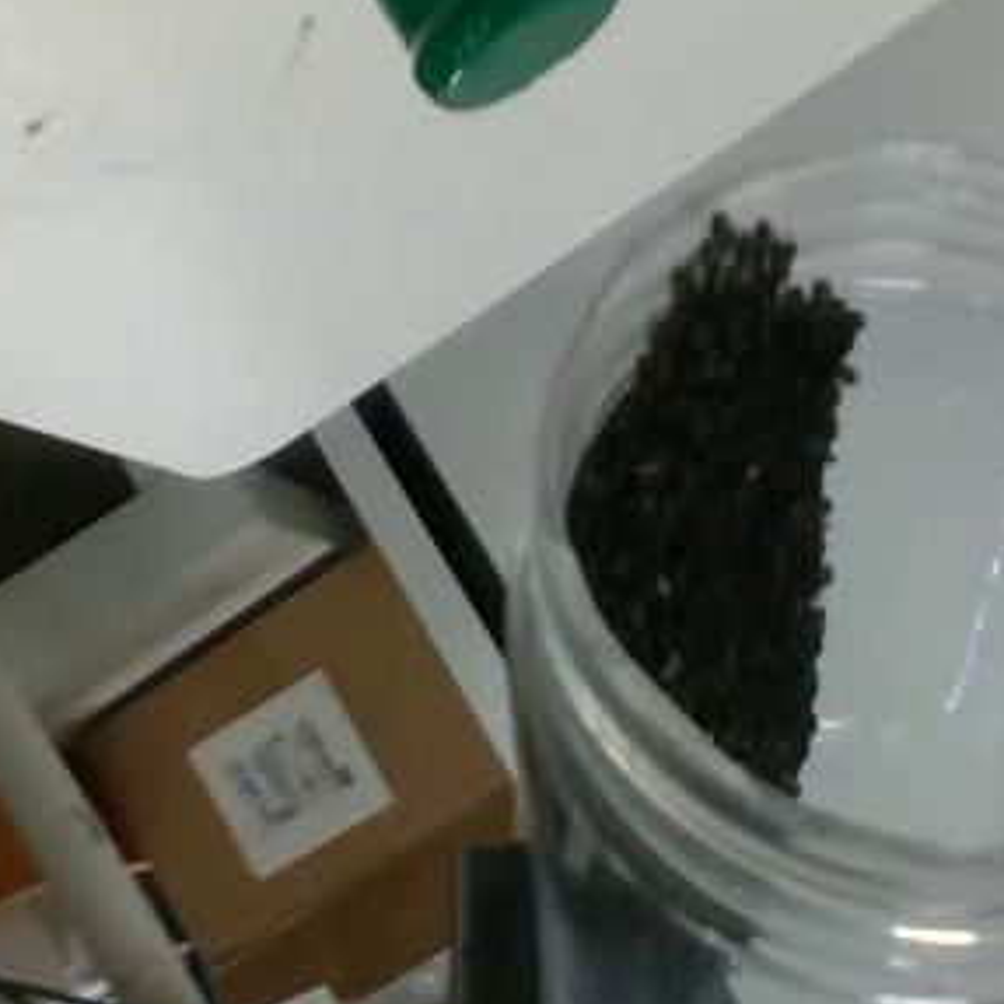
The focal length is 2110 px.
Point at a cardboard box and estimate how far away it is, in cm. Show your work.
Position in the image: (302, 781)
Edge pixels: (217, 644), (414, 962)
Size in the image = sqrt((414 - 217)^2 + (962 - 644)^2) = 374 px
Actual size ≈ 23.5 cm
Depth = focal length * actual size / size in the image = 2110 * 23.5 / 374 = 132.6 cm
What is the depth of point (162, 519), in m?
1.18
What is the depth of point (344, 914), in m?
1.31
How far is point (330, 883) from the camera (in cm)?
131.1
